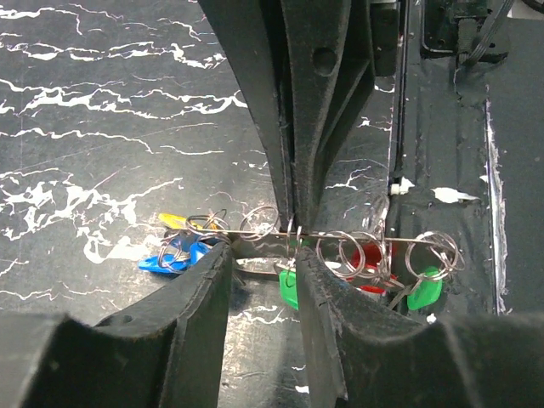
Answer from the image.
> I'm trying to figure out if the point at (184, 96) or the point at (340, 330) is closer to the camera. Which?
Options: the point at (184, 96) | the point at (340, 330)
the point at (340, 330)
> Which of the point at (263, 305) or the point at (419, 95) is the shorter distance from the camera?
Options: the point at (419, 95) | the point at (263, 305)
the point at (263, 305)
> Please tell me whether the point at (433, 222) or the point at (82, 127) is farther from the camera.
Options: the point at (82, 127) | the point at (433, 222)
the point at (82, 127)
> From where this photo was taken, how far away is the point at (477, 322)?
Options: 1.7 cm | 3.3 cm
3.3 cm
